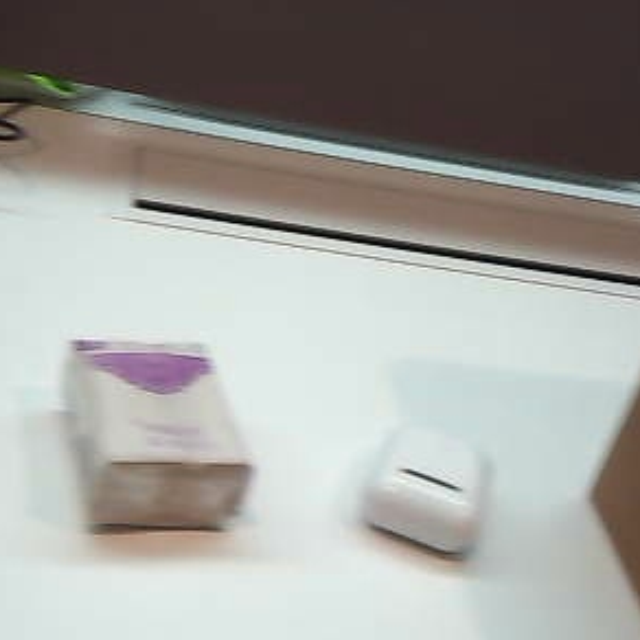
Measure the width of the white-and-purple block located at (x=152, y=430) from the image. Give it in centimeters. The white-and-purple block located at (x=152, y=430): about 5.7 centimeters.
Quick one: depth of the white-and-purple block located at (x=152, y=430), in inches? About 12.6 inches from the camera.
